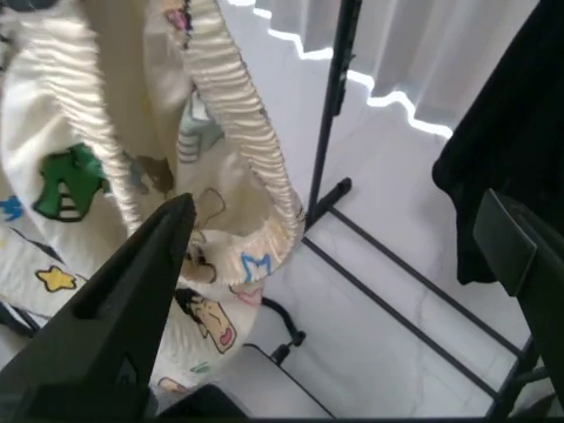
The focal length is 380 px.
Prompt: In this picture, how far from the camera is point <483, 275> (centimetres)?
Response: 70.0 centimetres

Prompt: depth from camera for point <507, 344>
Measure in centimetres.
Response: 101.7 centimetres

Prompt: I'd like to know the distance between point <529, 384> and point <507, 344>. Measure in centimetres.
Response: 12.4 centimetres

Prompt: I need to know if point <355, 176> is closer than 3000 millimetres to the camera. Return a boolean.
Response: True

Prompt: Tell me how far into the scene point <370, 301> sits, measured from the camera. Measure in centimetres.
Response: 107.6 centimetres

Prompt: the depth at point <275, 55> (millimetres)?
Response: 1614 millimetres

